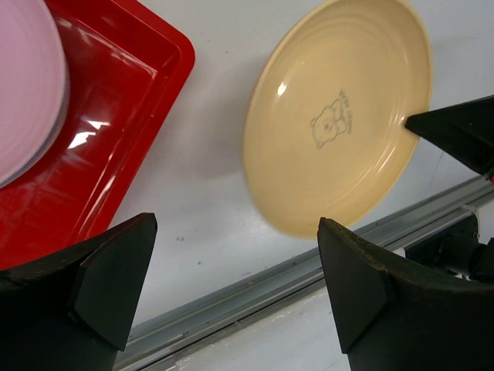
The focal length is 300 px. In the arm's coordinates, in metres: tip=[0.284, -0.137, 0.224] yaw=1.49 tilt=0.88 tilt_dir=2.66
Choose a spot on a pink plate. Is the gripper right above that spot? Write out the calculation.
Pink plate: at (23, 85)
Where the gripper would land: (162, 186)
Offset right in the image ≈ -0.110 m
Offset up in the image ≈ 0.083 m
Image right, in the arm's axes = (cos(yaw), sin(yaw)) = (cos(1.49), sin(1.49)) = (0.081, 0.997)
Image up, in the arm's axes = (-sin(yaw), cos(yaw)) = (-0.997, 0.081)
Move = offset right × image right + offset up × image up = -0.110 × (0.081, 0.997) + 0.083 × (-0.997, 0.081) = (-0.092, -0.103) m
Goal = tip + move = (0.284, -0.137) + (-0.092, -0.103) = (0.192, -0.240) m
Length of the move = √((-0.092)² + (-0.103)²) = 0.138 m
Lined up (within 0.02 m)? 0.138 ≥ 0.02, so no
